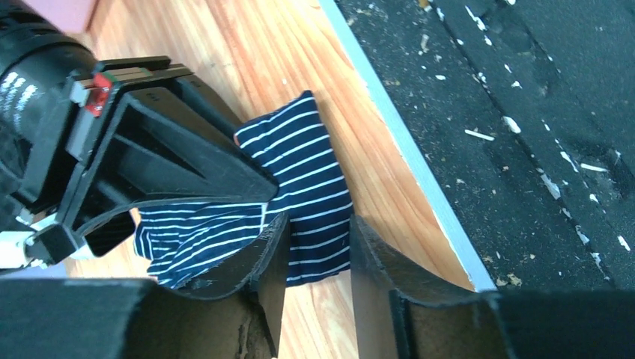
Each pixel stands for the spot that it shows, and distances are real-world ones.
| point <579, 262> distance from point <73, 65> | 24.5 cm |
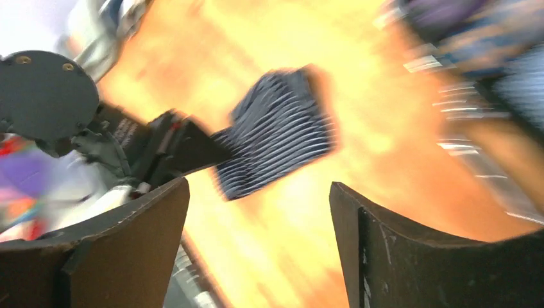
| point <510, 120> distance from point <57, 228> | 99.1 cm |
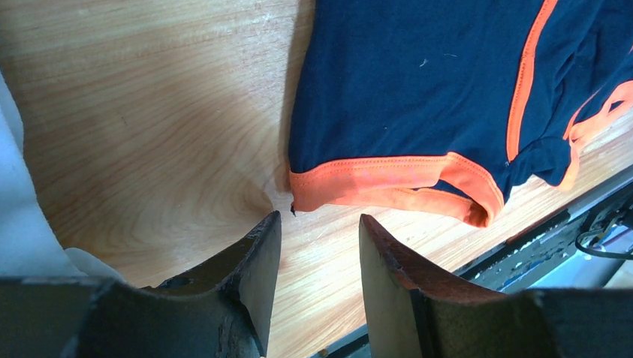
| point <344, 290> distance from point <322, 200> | 9.7 cm |
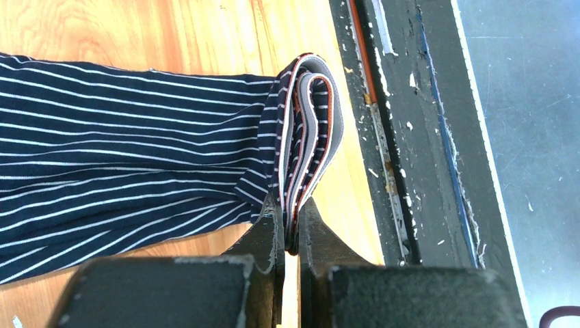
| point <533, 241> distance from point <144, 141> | 38.5 cm |
